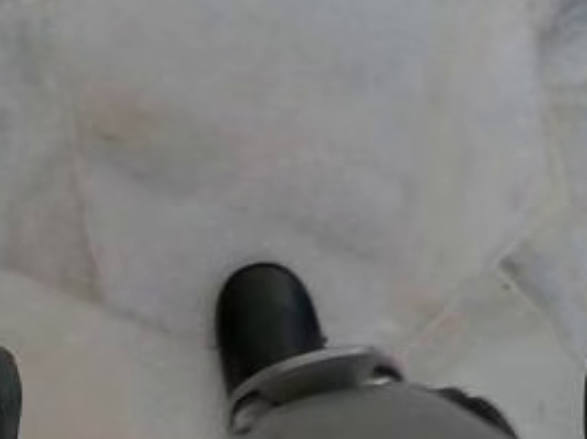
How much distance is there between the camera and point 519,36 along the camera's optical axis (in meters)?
0.646

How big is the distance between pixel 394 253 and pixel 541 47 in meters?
0.177

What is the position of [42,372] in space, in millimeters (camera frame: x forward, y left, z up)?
(611, 177, -107)

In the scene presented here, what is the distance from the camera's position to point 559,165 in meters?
0.642

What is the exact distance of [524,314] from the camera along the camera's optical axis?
633 mm

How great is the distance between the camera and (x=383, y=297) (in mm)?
628

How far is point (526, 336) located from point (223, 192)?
237mm

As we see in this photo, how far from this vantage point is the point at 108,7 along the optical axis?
0.631 m

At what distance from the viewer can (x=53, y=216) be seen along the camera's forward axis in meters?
0.620

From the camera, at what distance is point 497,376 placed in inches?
24.78

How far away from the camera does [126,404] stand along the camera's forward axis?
61.2 centimetres

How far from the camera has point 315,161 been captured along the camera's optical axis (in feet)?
2.072

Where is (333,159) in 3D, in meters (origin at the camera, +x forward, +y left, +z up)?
(0.632, -0.027, 0.042)

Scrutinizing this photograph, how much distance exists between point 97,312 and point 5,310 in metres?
0.066

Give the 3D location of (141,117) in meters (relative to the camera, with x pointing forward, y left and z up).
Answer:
(0.628, 0.107, 0.071)

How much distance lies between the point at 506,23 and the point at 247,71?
18.5 cm

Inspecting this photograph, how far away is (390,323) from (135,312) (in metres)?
0.180

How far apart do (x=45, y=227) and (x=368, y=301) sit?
23.4cm
